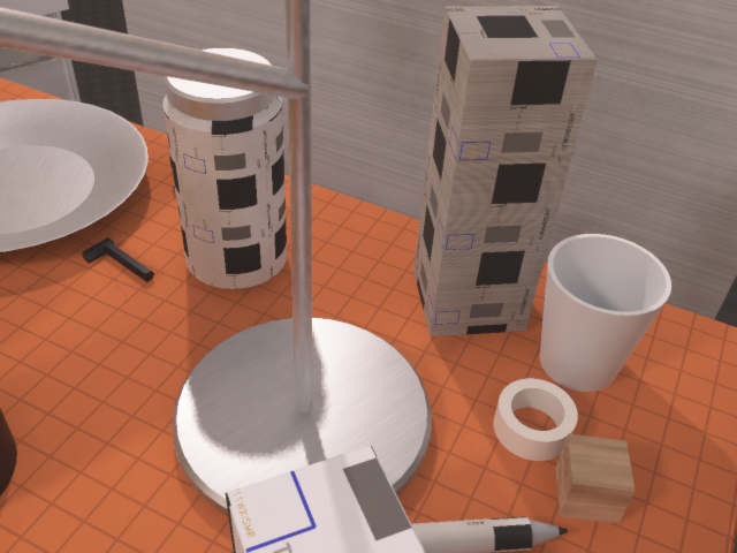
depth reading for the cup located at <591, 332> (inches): 17.7
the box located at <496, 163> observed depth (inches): 17.1
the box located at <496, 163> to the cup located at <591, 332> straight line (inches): 4.5
